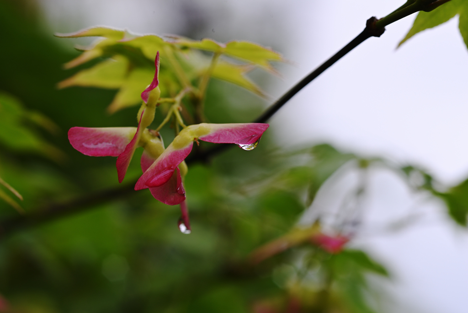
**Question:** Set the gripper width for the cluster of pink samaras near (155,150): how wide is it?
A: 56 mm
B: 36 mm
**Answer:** B

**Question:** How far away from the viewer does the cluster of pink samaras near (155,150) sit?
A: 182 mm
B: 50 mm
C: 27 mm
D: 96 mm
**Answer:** D

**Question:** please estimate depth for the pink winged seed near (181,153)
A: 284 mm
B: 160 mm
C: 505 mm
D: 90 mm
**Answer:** D

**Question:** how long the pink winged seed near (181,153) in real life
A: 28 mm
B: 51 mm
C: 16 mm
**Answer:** A

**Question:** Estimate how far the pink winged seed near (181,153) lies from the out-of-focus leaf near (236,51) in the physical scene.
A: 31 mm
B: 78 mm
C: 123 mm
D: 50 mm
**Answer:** D

